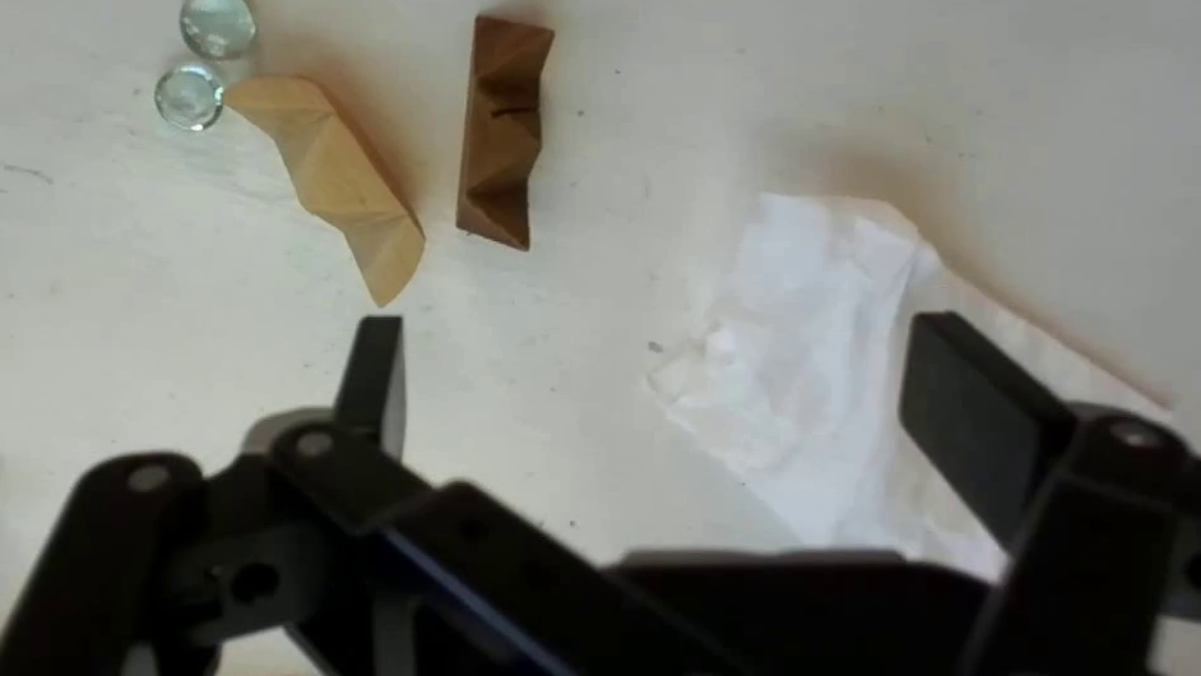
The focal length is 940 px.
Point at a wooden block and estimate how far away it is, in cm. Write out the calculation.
Pixel: (339, 176)
Endpoints: (262, 77), (411, 276)
Size in pixels = sqrt((411 - 262)^2 + (276 - 77)^2) = 249 px
Physical size: about 6.8 cm
Distance from the camera = focal length * physical size / size in pixels = 940 * 6.8 / 249 = 25.7 cm
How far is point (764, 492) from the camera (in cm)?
30.9
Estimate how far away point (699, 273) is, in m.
0.30
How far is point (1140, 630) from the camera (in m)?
0.08
